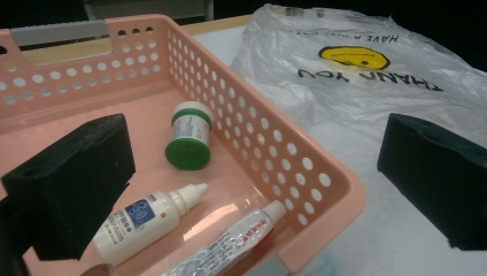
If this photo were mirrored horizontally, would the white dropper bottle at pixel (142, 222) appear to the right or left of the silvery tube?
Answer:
right
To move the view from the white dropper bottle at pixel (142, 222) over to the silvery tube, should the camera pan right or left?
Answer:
right
